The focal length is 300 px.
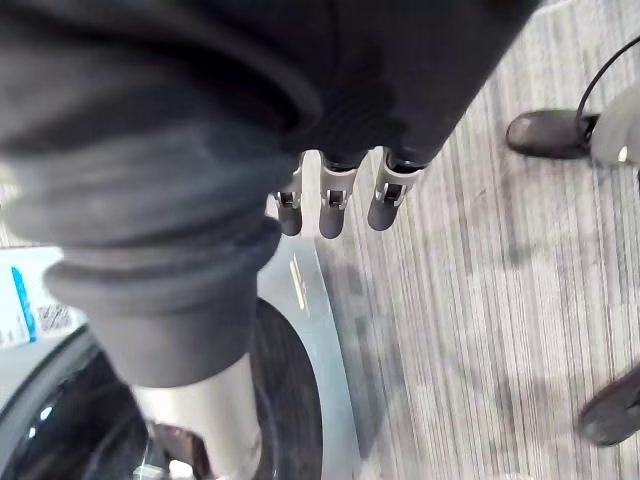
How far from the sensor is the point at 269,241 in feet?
0.219

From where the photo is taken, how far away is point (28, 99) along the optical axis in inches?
1.58

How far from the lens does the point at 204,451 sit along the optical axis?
0.072 m

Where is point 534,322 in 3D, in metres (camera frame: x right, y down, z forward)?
(0.403, 0.125, 0.544)

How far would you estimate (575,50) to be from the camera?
44.5cm

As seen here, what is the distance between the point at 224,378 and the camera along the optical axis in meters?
0.069

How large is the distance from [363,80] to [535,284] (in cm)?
61.5

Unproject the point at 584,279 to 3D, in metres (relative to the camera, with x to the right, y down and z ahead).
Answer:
(0.456, 0.044, 0.499)

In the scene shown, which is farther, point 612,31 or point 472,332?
point 472,332

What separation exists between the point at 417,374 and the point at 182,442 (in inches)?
27.03

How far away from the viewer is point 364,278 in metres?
0.677

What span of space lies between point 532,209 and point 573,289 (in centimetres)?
15.2

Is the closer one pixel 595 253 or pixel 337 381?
pixel 595 253

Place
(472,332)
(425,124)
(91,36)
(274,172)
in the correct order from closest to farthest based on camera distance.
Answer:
(91,36) < (274,172) < (425,124) < (472,332)

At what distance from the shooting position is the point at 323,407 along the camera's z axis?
57.5 centimetres

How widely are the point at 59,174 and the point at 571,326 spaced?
69.5cm

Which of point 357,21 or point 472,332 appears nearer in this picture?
point 357,21

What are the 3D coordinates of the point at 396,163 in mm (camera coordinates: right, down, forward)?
(36, -38, 126)

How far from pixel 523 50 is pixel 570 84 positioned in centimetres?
9.0

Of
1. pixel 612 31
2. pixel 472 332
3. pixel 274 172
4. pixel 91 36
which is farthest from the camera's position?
pixel 472 332

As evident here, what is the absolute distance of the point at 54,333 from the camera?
244mm

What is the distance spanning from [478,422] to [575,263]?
367 mm

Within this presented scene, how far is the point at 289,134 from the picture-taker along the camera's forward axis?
2.43 inches
